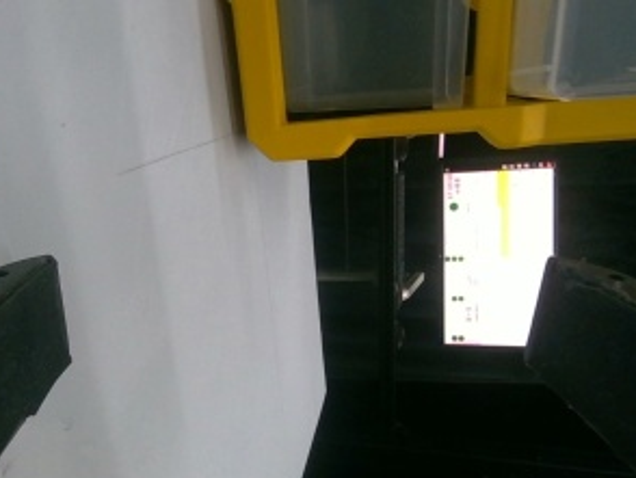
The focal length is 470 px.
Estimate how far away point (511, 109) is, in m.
0.190
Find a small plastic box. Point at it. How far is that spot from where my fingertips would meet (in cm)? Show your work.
Where the fingertips would meet: at (293, 286), depth: about 11.2 cm
Small plastic box: at (373, 50), depth: about 20.5 cm
Ahead = object depth - fingertip depth = 20.5 - 11.2 = 9.3 cm
Right of the fingertips: about 4.2 cm
Down from the fingertips: about -9.8 cm
Distance = sqrt(ahead^2 + right^2 + down^2) = sqrt(9.3^2 + 4.2^2 + (-9.8)^2) = 14.1 cm
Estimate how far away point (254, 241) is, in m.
0.264
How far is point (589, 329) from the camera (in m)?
0.073
